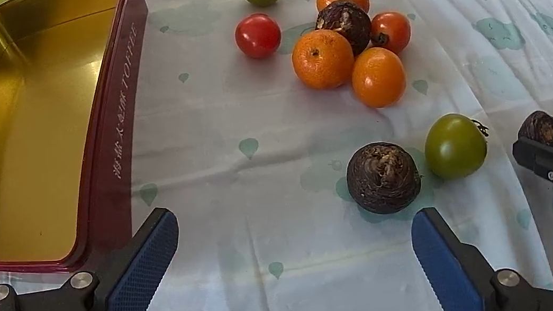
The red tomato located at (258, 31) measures 3 centimetres across.
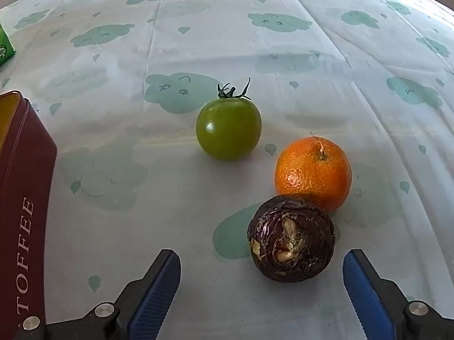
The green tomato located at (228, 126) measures 3 centimetres across.
